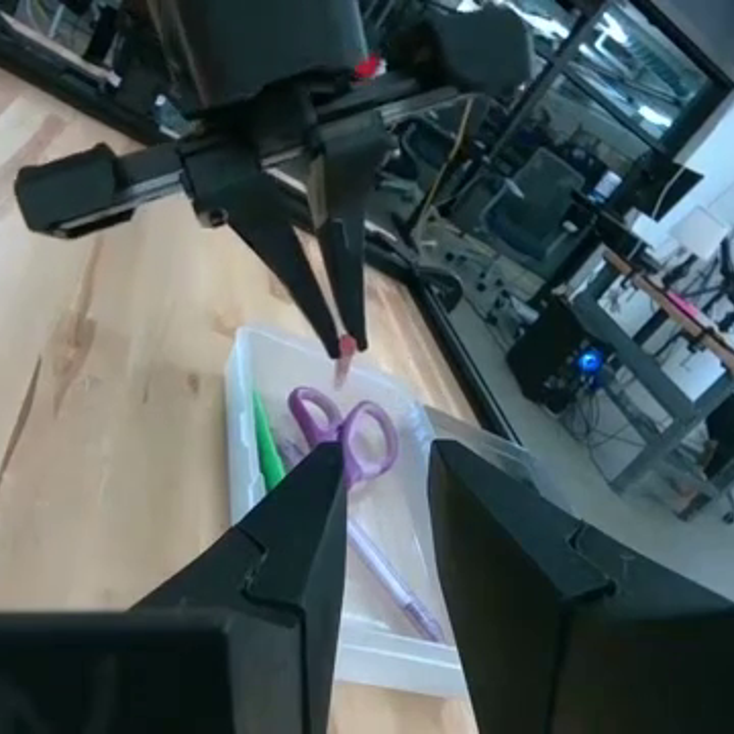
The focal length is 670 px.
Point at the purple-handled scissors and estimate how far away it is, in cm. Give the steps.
Position in the image: (304, 398)
Opposite edges: (305, 388), (387, 470)
Apparent size = √((387 - 305)² + (470 - 388)²) = 116 px
Real size ≈ 7.2 cm
Depth = focal length · real size / apparent size = 670 · 7.2 / 116 = 41.6 cm
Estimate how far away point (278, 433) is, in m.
0.38
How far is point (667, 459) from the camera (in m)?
3.33
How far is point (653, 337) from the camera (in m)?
3.35
